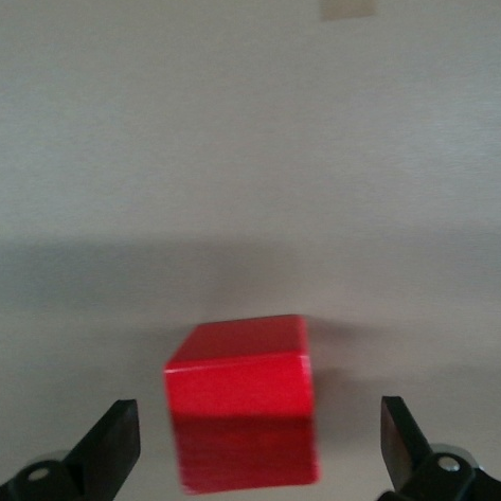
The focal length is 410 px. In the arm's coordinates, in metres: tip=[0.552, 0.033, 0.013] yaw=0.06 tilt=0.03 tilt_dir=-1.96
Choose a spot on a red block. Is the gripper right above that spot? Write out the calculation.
Red block: pixel (244, 401)
Spot straight below the gripper: (262, 406)
Offset right in the image ≈ -0.004 m
Offset up in the image ≈ 0.012 m
Image right, in the arm's axes = (cos(yaw), sin(yaw)) = (cos(0.06), sin(0.06)) = (0.998, 0.060)
Image up, in the arm's axes = (-sin(yaw), cos(yaw)) = (-0.060, 0.998)
Move = offset right × image right + offset up × image up = -0.004 × (0.998, 0.060) + 0.012 × (-0.060, 0.998) = (-0.005, 0.012) m
Target = tip + move = (0.552, 0.033) + (-0.005, 0.012) = (0.547, 0.045) m
Length of the move = √((-0.005)² + 0.012²) = 0.013 m
Lined up (within 0.02 m)? 0.013 < 0.02, so yes
